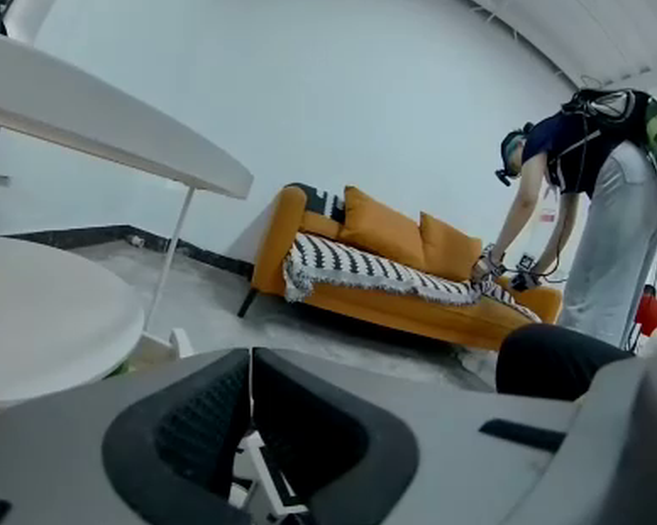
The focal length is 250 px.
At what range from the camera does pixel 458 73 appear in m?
1.741

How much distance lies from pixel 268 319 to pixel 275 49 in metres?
1.658

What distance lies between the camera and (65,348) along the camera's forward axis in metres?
0.188

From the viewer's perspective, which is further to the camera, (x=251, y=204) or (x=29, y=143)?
(x=251, y=204)

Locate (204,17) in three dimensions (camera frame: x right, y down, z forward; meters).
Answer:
(-0.670, -1.533, 1.031)

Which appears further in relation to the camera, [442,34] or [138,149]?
[442,34]

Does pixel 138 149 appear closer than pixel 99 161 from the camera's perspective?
Yes

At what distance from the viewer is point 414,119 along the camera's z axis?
66.77 inches

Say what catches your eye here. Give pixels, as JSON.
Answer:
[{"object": "sofa", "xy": [481, 324]}]

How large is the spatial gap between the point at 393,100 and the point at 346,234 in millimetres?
1079

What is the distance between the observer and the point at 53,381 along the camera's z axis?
145 mm

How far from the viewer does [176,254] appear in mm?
1407

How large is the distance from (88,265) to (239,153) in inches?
48.99

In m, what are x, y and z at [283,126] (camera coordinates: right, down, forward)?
(-0.247, -0.854, 1.455)

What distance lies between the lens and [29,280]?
0.768ft

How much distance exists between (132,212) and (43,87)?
1.580 meters

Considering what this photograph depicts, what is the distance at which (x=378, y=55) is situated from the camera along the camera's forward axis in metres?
1.532

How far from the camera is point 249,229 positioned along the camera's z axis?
153.5 cm
